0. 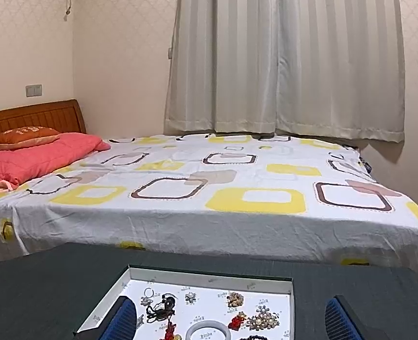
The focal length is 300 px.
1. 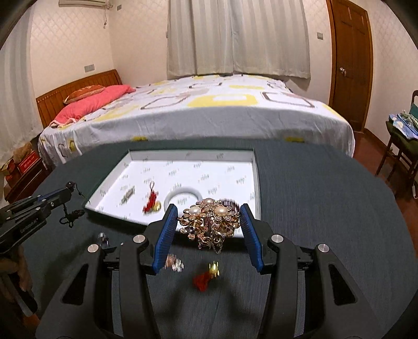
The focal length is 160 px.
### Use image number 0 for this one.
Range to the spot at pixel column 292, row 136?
Approximately 196 cm.

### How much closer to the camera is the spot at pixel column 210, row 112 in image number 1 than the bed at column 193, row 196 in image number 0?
36 cm.

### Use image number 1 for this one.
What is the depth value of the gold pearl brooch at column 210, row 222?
Approximately 11 cm.

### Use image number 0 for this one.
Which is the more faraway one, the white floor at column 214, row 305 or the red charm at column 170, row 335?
The white floor.

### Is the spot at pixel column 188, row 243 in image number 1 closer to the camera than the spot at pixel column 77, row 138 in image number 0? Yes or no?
Yes.

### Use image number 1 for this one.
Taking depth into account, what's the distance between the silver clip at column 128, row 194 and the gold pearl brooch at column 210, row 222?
Approximately 26 cm.

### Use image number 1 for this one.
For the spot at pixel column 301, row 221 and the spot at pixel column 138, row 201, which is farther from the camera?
The spot at pixel column 138, row 201.

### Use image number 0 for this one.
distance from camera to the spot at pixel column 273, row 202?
Approximately 76 cm.

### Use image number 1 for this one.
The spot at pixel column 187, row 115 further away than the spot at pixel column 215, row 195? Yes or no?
Yes.

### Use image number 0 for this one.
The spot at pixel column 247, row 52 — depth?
Approximately 189 cm.

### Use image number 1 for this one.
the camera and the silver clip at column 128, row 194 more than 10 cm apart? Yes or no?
Yes.

